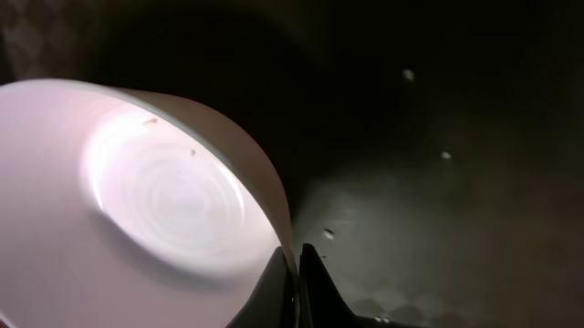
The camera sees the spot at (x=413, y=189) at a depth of 11 centimetres.
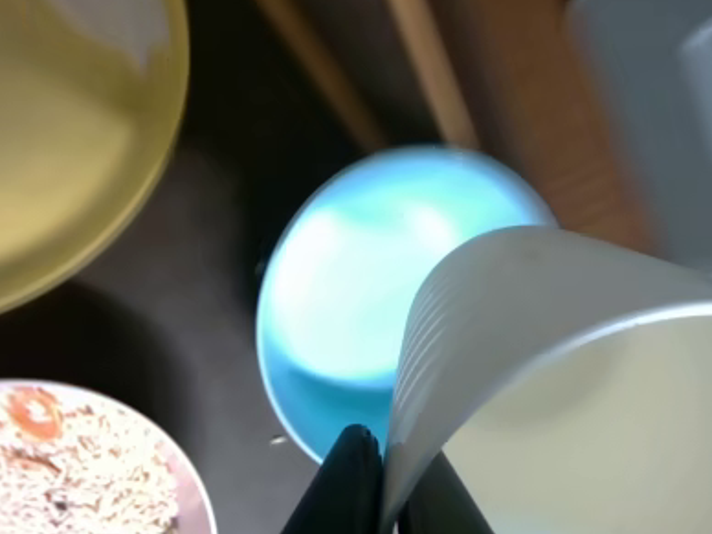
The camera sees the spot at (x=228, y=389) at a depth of 23 centimetres.
